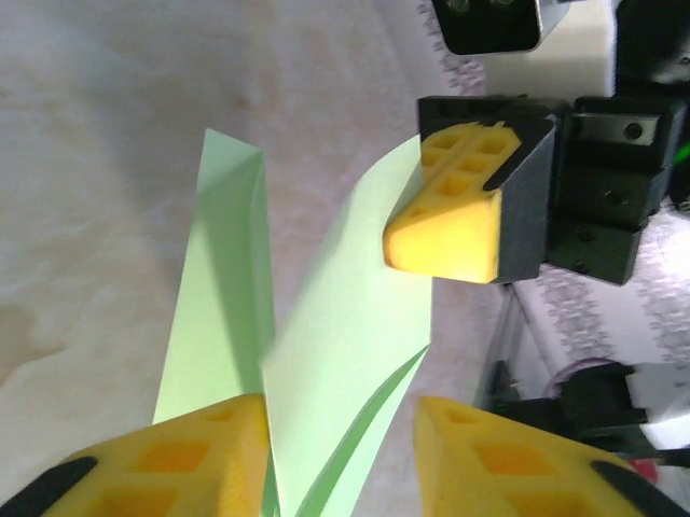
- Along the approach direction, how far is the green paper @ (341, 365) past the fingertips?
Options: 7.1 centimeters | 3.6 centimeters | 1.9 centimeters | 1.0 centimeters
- 3.6 centimeters
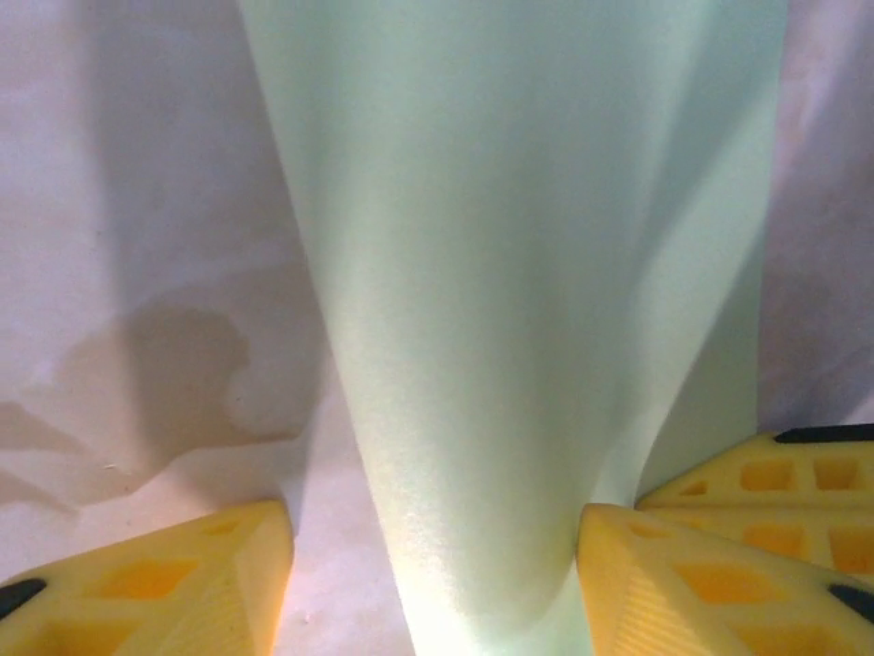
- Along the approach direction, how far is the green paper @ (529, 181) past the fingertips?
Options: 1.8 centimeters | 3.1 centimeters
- 1.8 centimeters
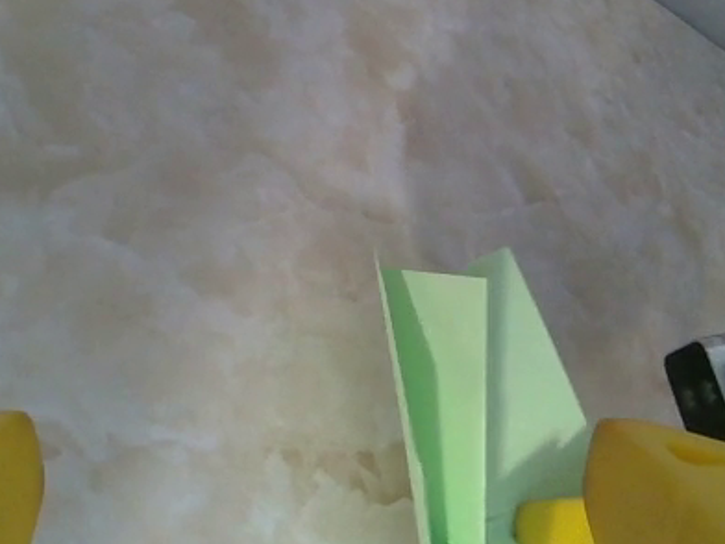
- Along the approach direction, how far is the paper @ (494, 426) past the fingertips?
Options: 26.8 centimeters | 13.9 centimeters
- 13.9 centimeters
